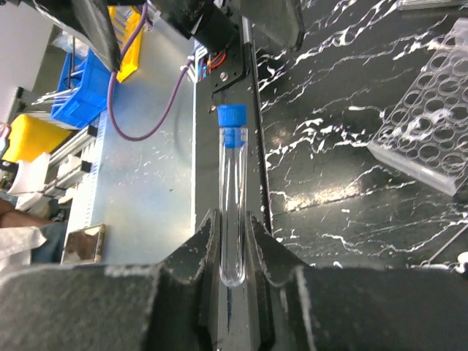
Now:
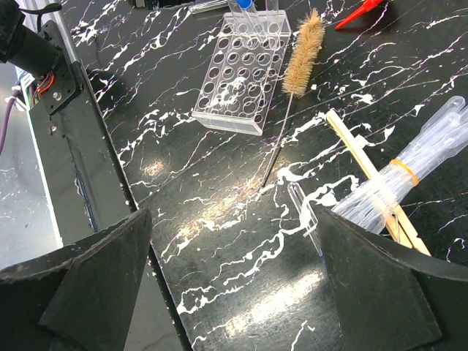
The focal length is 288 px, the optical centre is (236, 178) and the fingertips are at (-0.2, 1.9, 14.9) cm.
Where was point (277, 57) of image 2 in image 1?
out of view
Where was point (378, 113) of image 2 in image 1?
out of view
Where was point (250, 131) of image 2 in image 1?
[438, 185]
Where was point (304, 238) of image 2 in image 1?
out of view
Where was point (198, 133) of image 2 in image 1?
[363, 163]
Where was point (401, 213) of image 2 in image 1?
out of view
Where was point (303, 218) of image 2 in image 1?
out of view
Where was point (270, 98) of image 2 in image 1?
out of view
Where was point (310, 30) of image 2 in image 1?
out of view
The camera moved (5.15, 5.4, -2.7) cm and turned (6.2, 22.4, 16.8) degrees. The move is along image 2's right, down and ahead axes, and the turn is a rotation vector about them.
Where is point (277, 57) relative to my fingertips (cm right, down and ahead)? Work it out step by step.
In image 1: out of view, so can't triangulate
Depth ≈ 33.4 cm
Right of the camera ≈ 4.8 cm
Down from the camera ≈ -14.2 cm
From the fingertips = (right, down, depth) - fingertips = (4.8, -14.2, 33.4) - (-0.2, 1.9, 14.9) = (5.0, -16.1, 18.5) cm
Between the fingers? no
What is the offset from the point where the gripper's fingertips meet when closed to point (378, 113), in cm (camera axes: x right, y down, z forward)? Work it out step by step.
In image 1: out of view, so can't triangulate
Depth ≈ 27.8 cm
Right of the camera = (x - centre x) × depth / focal length = (378 - 236) × 27.8 / 288 = 13.7 cm
Down from the camera = (y - centre y) × depth / focal length = (113 - 178) × 27.8 / 288 = -6.3 cm
From the fingertips = (right, down, depth) - fingertips = (13.7, -6.3, 27.8) - (-0.2, 1.9, 14.9) = (13.9, -8.2, 12.9) cm
Between the fingers? no
